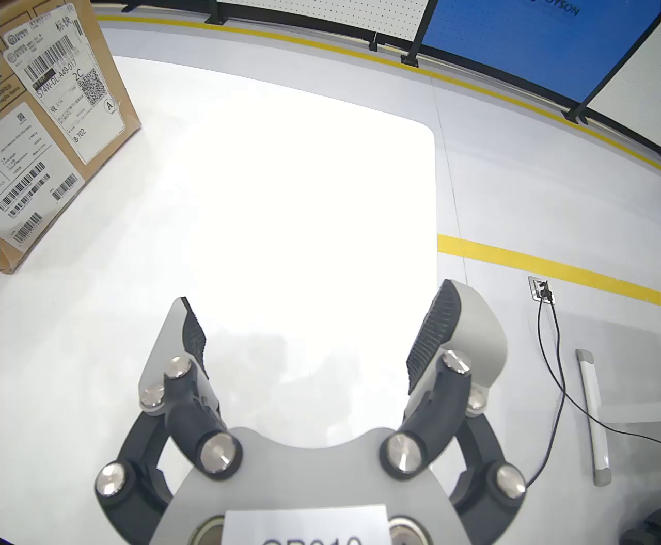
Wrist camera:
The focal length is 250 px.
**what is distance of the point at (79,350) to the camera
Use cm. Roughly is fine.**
20 centimeters.

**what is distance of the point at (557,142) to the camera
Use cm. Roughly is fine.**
157 centimeters.

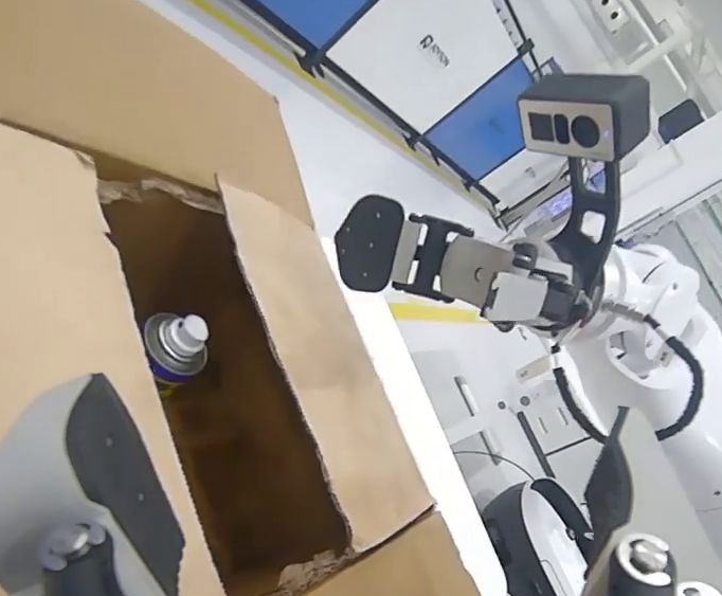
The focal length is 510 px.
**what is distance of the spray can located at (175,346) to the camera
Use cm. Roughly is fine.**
30 centimeters.

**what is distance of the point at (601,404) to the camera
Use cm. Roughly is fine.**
37 centimeters.

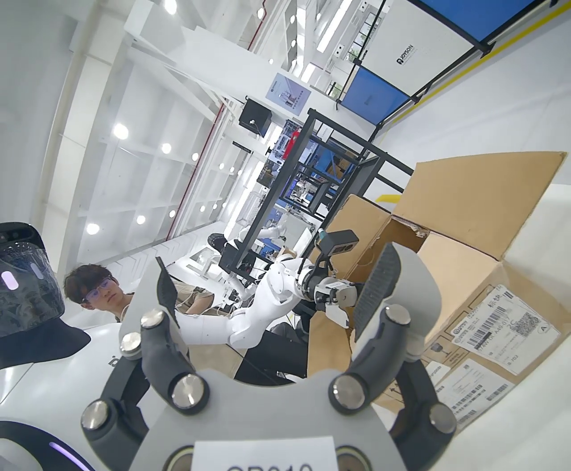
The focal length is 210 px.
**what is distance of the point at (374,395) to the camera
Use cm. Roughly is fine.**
6 centimeters.

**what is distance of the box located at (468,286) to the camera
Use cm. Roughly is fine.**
22 centimeters.

